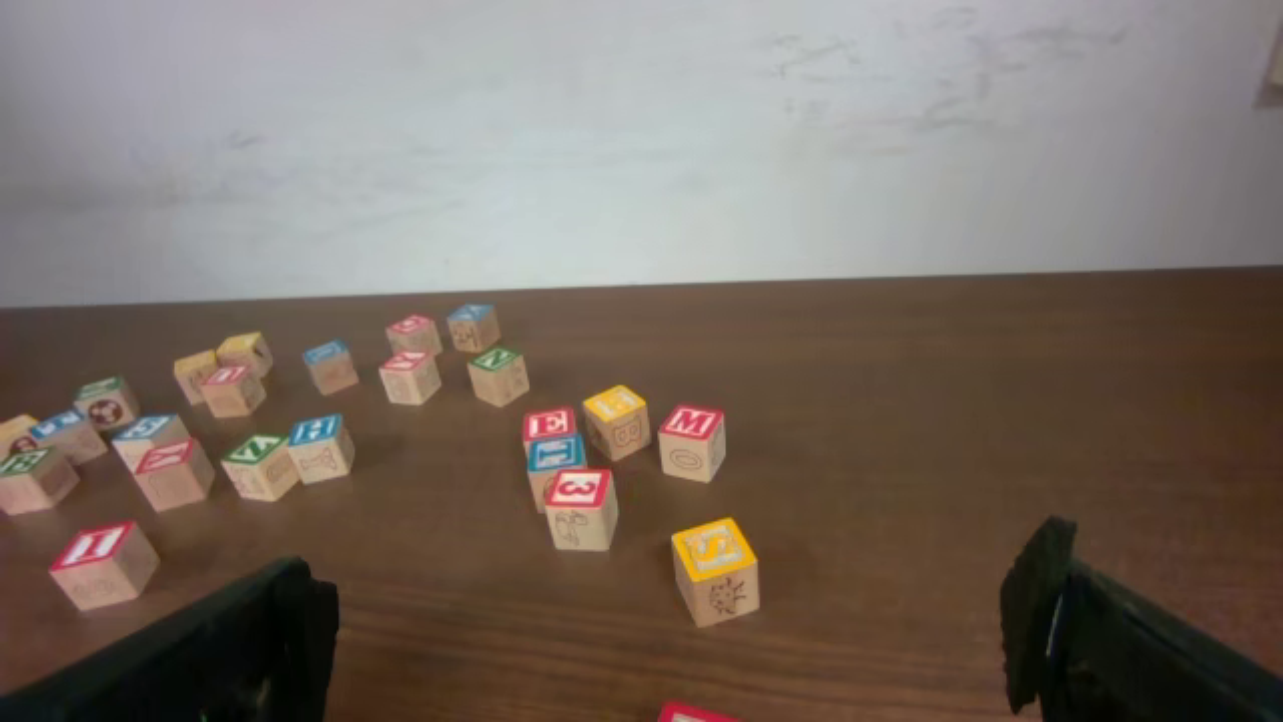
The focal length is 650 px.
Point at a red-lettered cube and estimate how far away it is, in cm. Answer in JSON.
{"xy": [175, 470], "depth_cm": 40.6}
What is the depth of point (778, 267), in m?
0.609
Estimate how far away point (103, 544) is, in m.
0.344
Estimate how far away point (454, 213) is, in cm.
64.1
